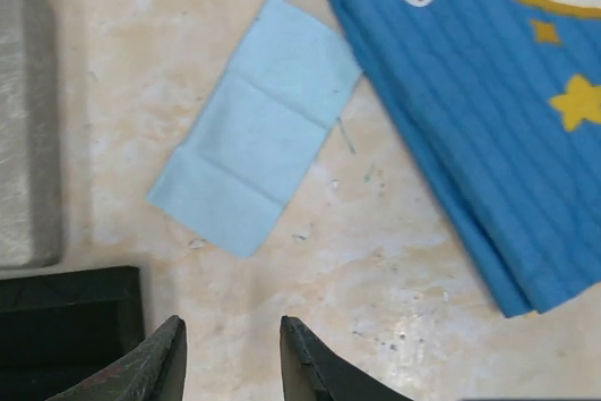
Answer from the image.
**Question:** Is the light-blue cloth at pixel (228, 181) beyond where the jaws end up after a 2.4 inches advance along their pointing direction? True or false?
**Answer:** True

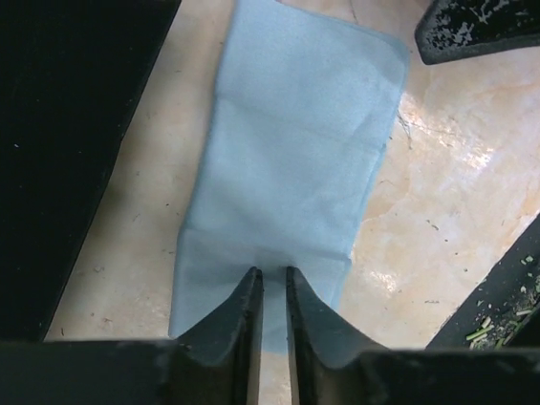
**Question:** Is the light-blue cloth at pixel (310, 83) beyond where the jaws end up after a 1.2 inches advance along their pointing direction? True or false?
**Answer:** True

